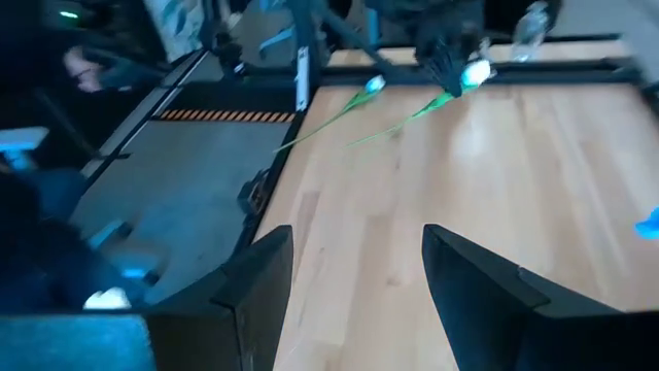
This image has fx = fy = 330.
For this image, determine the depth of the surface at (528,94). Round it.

77 centimeters

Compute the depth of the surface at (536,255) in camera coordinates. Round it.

50 centimeters

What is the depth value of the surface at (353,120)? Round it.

81 centimeters

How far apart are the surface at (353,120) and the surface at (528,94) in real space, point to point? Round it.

41 centimeters

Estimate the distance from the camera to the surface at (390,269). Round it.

52 centimeters

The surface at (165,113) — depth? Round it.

277 centimeters

